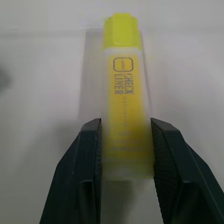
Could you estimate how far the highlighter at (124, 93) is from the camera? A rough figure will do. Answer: It's 4 inches away.
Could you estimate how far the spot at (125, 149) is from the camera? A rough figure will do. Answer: It's 3 inches away.
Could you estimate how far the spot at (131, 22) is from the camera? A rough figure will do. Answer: It's 5 inches away.
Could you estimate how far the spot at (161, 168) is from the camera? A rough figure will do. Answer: It's 3 inches away.
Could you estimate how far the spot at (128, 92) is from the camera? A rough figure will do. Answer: It's 4 inches away.
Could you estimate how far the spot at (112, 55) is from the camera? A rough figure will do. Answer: It's 4 inches away.
